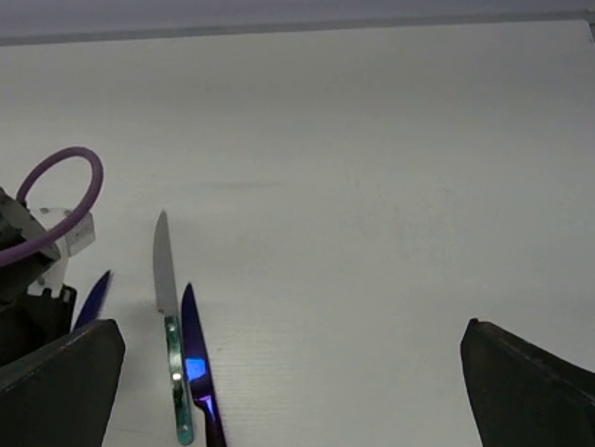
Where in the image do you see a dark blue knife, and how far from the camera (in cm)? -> (207, 414), 46.1 cm
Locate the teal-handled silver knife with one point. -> (172, 342)
